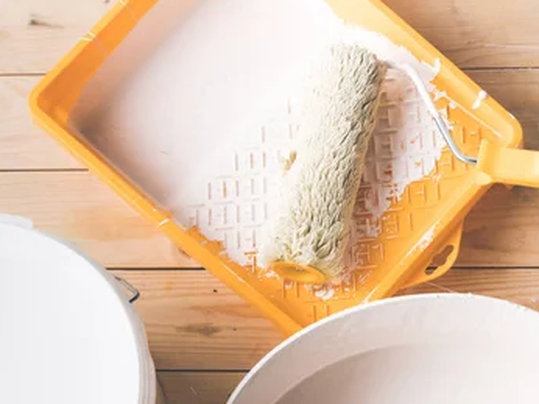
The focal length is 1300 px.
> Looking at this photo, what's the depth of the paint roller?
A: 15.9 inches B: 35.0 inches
B: 35.0 inches
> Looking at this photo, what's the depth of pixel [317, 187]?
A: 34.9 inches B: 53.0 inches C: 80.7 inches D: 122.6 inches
A: 34.9 inches
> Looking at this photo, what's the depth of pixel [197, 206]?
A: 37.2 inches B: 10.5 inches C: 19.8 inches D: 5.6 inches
A: 37.2 inches
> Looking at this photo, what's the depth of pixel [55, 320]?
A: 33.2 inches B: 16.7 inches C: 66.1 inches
A: 33.2 inches
